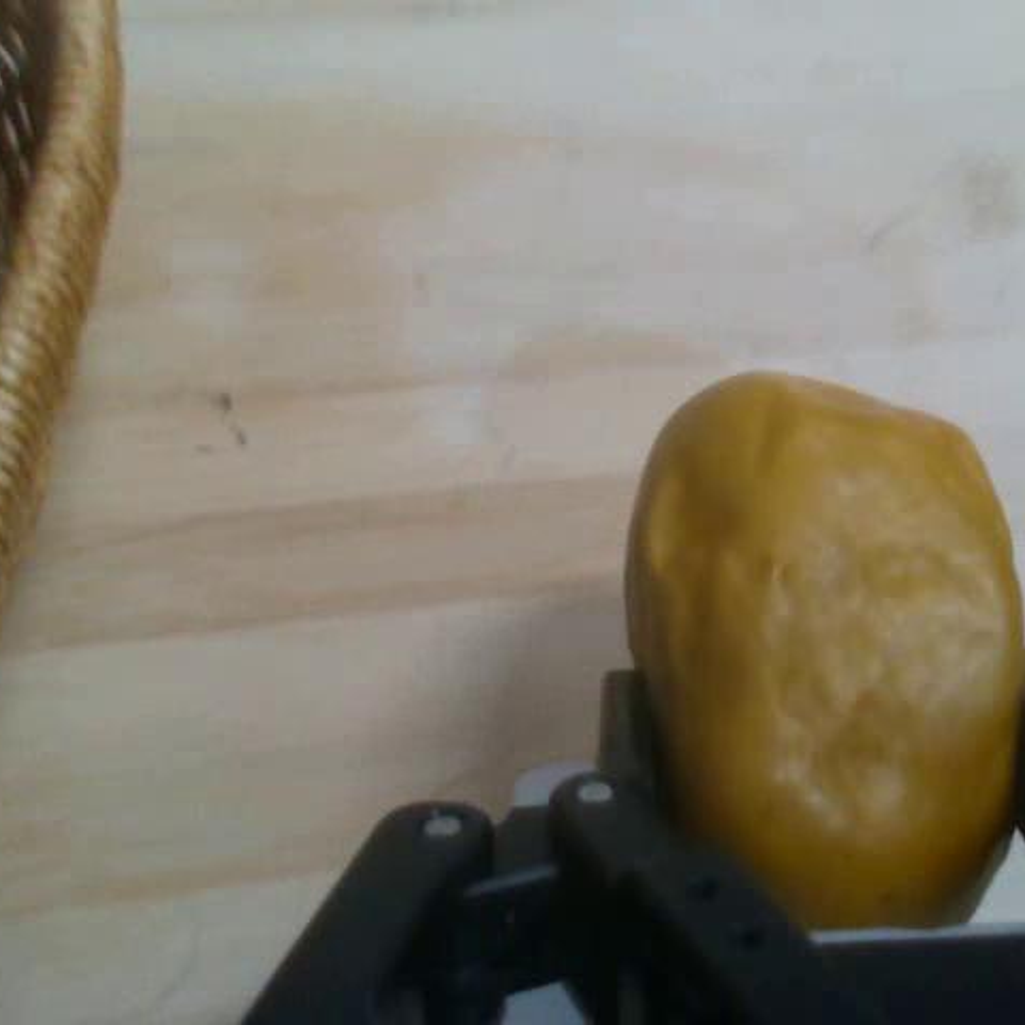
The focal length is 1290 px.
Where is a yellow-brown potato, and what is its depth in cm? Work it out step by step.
Pixel: (827, 618)
Edges: (633, 651), (1023, 651)
Size in pixels = 1023 - 633 = 390 px
Actual size: about 4.8 cm
Depth = focal length * actual size / size in pixels = 1290 * 4.8 / 390 = 15.9 cm
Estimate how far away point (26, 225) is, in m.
0.191
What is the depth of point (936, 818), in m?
0.146
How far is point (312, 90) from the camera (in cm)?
29.7
